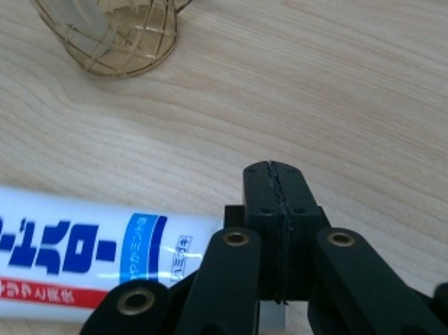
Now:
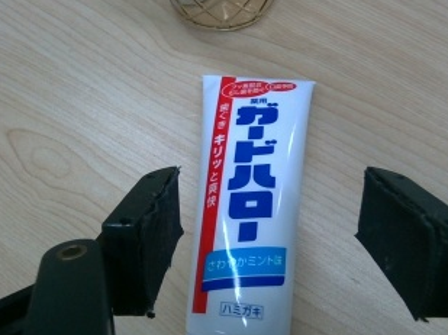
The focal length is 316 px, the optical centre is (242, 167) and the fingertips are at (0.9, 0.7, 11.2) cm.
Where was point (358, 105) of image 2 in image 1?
[259, 137]
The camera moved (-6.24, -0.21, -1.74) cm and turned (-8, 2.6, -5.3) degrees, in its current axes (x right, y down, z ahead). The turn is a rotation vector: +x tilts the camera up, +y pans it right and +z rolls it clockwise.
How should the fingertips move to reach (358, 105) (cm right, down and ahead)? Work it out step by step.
Match in image 1: (259, 137)
Lens distortion: small
Without the rotation = (259, 137) rotated by (8, -2.6, 5.3) degrees = (250, 93)
Disparity in x = 250 - 358 = -108 px
Pixels from centre = 250 - 242 = 8 px
Depth = (focal length * move right - pixels from centre * move ahead) / disparity = (316 * (-6.24) - 8 * (-1.74)) / (-108) = (-1971.84 - (-13.92)) / (-108) = -1957.92 / (-108) = 18.1 cm
Right of the camera = (x - centre x) * depth / focal length = (358 - 242) * 18.1 / 316 = 6.6 cm
Down from the camera = (y - centre y) * depth / focal length = (105 - 167) * 18.1 / 316 = -3.6 cm
Offset = (right, down, depth) - fingertips = (6.6, -3.6, 18.1) - (0.9, 0.7, 11.2) = (5.7, -4.3, 6.9) cm
If I closed now, would that point be between the fingertips? no
